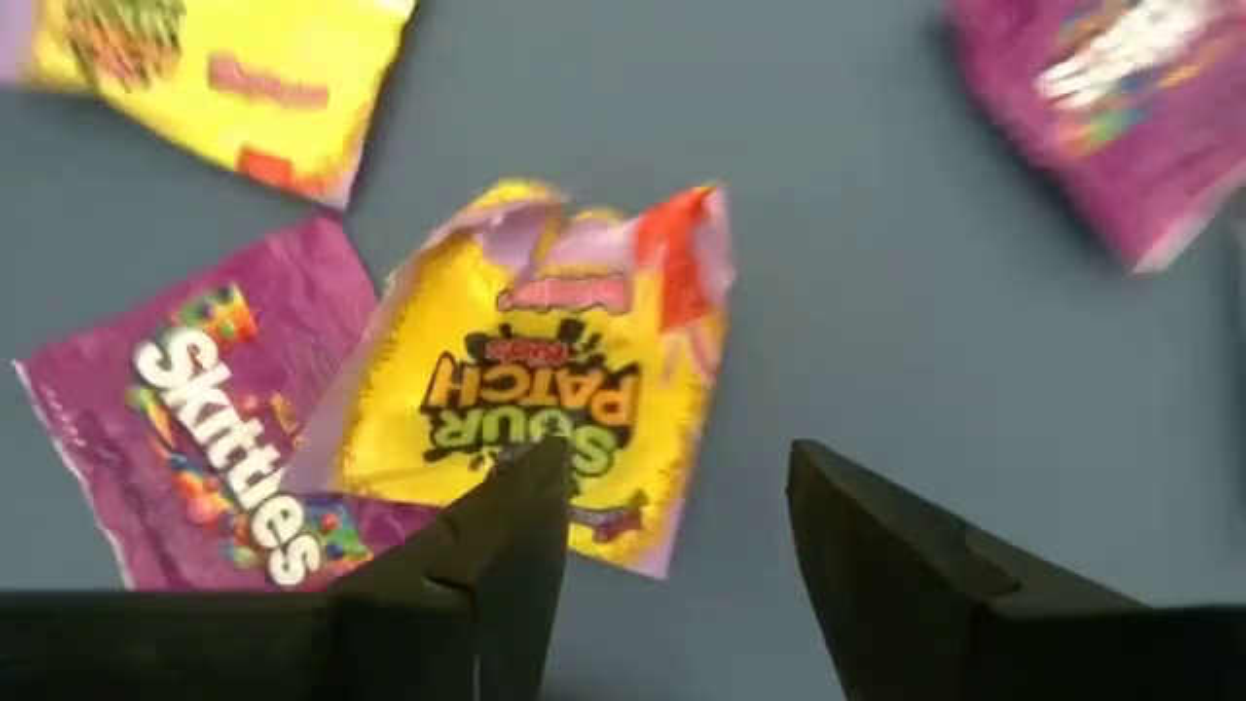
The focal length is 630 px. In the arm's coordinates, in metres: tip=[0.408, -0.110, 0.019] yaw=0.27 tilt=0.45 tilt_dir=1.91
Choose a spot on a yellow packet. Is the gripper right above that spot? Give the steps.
Yellow packet: at (526, 398)
Going straight down, the gripper lands at: (684, 457)
Offset right in the image ≈ -0.029 m
Offset up in the image ≈ 0.011 m
Image right, in the arm's axes = (cos(yaw), sin(yaw)) = (cos(0.27), sin(0.27)) = (0.964, 0.267)
Image up, in the arm's axes = (-sin(yaw), cos(yaw)) = (-0.267, 0.964)
Move = offset right * image right + offset up * image up = -0.029 * (0.964, 0.267) + 0.011 * (-0.267, 0.964) = (-0.031, 0.003) m
Goal = tip + move = (0.408, -0.110) + (-0.031, 0.003) = (0.377, -0.107) m
Distance to move = sqrt((-0.031)^2 + 0.003^2) = 0.031 m
Lined up (within 0.02 m)? 0.031 >= 0.02, so no
